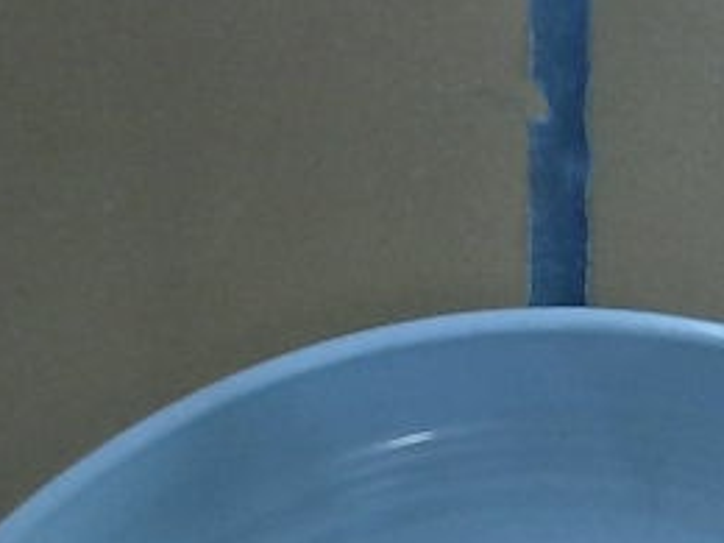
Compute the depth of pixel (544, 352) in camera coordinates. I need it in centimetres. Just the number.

16.6

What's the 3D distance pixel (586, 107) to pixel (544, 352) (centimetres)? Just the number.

5.3

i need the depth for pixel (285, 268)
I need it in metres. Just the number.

0.199

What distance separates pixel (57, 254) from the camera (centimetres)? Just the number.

20.3

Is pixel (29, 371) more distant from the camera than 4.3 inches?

Yes

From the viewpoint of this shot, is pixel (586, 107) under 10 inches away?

Yes

